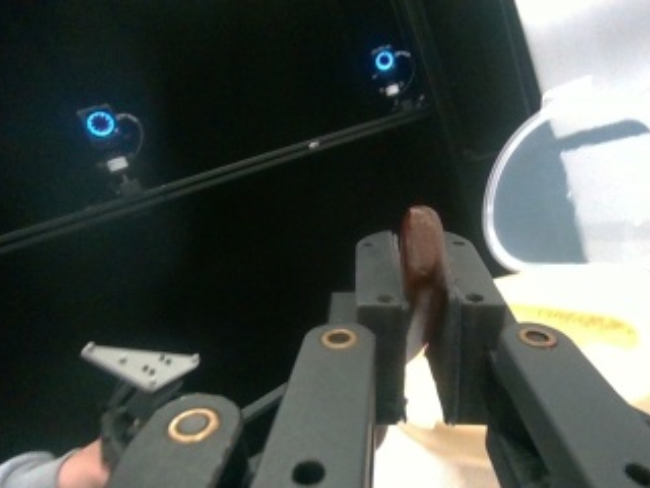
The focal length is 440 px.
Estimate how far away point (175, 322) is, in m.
1.145
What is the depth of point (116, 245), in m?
1.069
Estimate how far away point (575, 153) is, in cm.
32.2
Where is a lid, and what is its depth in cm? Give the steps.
Location: (592, 188)
Endpoints: (589, 96), (589, 261)
Span in the image = 261 - 96 = 165 px
Actual span ≈ 11.6 cm
Depth = focal length · actual span / span in the image = 440 · 11.6 / 165 = 30.9 cm
